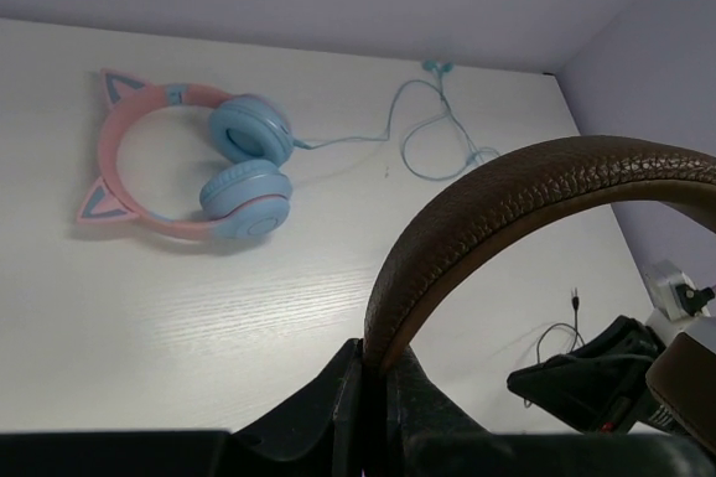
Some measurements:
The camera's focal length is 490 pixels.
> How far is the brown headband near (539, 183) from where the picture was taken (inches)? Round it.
It's roughly 4 inches from the lens.
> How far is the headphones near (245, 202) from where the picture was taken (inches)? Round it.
It's roughly 18 inches from the lens.
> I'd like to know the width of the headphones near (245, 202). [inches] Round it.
Close to 7 inches.
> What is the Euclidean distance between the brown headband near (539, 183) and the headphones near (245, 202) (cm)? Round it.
It's about 39 centimetres.
